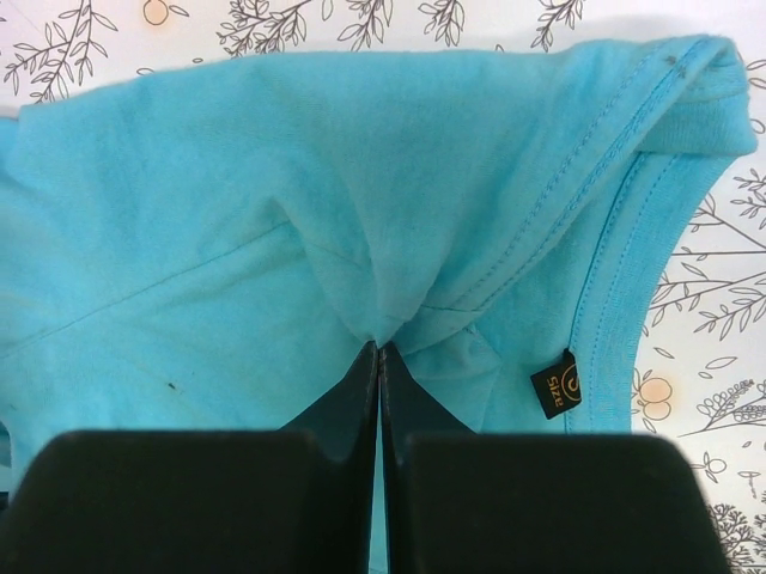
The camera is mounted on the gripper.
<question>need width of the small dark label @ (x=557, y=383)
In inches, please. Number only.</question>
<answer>0.6</answer>
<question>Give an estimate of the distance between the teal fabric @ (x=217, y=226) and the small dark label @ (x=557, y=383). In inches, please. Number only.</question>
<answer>4.8</answer>
